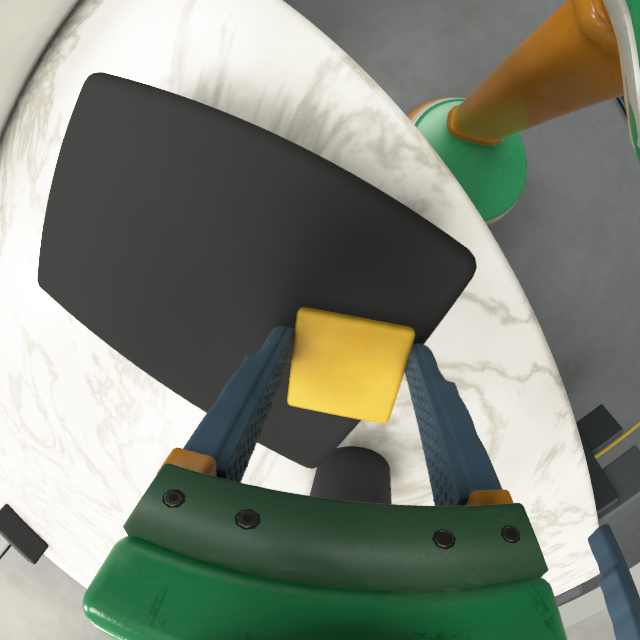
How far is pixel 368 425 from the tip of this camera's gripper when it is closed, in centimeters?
17.0

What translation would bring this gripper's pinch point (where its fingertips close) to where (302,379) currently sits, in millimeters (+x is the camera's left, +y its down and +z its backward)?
(26, 16, -4)

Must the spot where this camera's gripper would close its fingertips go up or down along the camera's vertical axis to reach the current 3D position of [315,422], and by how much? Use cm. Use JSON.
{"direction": "down", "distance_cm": 4.7}

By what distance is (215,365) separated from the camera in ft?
0.61

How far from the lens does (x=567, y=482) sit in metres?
0.31

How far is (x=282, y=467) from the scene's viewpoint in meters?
0.35

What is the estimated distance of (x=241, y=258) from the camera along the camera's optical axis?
0.16 m

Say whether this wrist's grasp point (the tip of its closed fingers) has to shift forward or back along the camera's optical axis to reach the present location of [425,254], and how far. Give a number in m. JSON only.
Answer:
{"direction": "back", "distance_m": 0.022}

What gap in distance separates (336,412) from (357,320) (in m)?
0.06

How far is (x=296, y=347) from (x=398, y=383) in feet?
0.19

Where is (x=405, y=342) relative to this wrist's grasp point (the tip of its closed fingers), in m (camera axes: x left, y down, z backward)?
(-0.026, -0.005, 0.013)

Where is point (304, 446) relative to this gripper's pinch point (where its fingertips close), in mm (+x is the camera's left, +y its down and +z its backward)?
(26, 68, -33)

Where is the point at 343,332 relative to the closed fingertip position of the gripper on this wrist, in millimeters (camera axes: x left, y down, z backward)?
(5, -10, 10)

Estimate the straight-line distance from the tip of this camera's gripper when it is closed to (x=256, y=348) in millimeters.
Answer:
53

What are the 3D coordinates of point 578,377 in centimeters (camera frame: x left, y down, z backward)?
(-113.8, 25.3, -107.2)

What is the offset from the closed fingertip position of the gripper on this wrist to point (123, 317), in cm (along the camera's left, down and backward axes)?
(14.7, -1.7, -1.9)

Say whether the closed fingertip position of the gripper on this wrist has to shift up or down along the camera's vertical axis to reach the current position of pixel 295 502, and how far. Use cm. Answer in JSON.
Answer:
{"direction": "down", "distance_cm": 2.0}

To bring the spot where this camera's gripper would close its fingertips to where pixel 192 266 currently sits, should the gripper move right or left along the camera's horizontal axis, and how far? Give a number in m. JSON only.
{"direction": "left", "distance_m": 0.086}

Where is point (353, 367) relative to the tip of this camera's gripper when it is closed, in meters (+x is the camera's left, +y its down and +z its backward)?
(-0.001, 0.009, 0.004)

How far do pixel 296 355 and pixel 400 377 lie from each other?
0.06 meters
